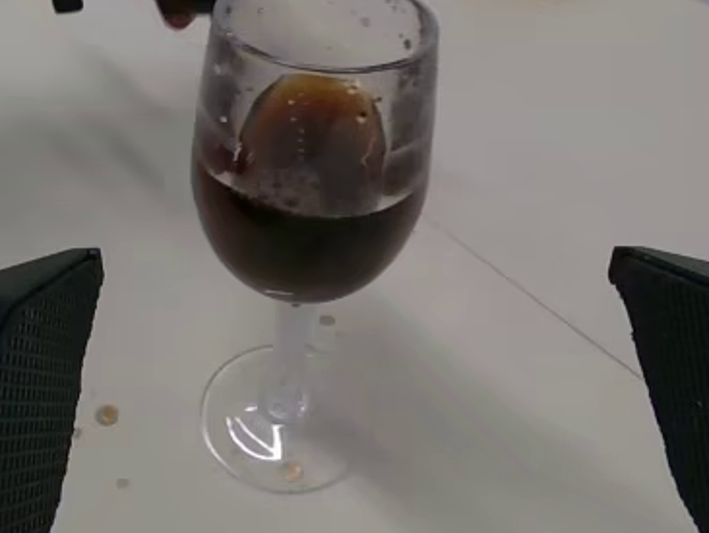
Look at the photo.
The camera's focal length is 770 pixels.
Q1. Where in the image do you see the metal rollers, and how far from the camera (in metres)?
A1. Not found

